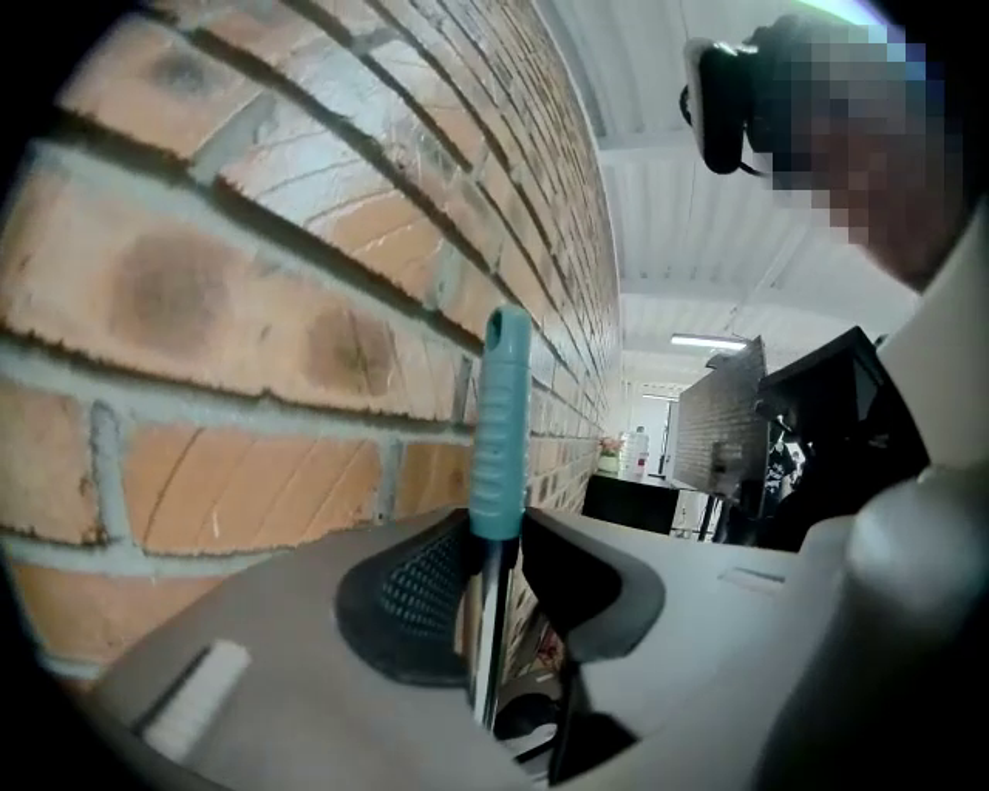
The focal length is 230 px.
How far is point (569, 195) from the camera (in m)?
0.37
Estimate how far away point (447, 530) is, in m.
0.08
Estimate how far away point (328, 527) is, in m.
0.09
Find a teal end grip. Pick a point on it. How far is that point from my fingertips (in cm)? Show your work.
Where the fingertips would meet: at (510, 501), depth ≈ 11.0 cm
Teal end grip: at (499, 416), depth ≈ 9.7 cm
Forward = object depth - fingertip depth = 9.7 - 11.0 = -1.3 cm
Right of the fingertips ≈ -0.6 cm
Down from the fingertips ≈ -4.4 cm
Distance = sqrt(forward^2 + right^2 + down^2) = sqrt((-1.3)^2 + (-0.6)^2 + (-4.4)^2) = 4.6 cm
